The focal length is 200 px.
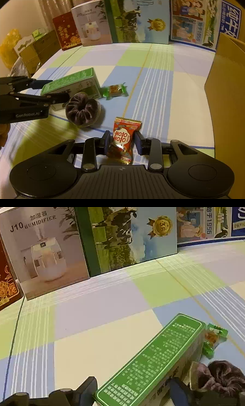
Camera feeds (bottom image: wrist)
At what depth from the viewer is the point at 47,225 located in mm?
318

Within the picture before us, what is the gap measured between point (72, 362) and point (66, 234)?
22.7cm

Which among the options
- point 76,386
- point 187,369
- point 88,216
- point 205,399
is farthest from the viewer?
point 88,216

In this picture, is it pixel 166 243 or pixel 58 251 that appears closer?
pixel 58 251

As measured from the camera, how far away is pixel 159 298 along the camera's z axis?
0.31m

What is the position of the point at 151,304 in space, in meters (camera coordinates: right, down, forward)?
(0.044, -0.003, 0.303)

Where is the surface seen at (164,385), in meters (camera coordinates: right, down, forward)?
(0.032, 0.061, 0.147)

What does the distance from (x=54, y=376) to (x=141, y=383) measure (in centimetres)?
12.9

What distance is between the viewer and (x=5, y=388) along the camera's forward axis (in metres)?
0.21

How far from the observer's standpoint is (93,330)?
0.28 meters

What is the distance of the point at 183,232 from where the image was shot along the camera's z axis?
0.46 meters

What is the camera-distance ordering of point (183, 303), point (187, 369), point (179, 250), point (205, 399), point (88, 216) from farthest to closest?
point (179, 250) > point (88, 216) > point (183, 303) > point (187, 369) > point (205, 399)

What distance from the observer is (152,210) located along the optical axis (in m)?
0.37

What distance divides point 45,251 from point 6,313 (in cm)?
14.0

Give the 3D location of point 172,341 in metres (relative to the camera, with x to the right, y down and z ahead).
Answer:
(0.042, 0.028, 0.165)

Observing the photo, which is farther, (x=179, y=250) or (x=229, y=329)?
(x=179, y=250)

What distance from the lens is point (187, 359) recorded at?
166 millimetres

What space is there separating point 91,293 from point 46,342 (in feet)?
0.40

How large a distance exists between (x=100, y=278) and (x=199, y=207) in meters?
0.30

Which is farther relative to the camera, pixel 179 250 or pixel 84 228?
pixel 179 250

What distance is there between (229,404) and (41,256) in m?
0.36

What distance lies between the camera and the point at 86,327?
0.28 m

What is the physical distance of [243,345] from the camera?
214mm
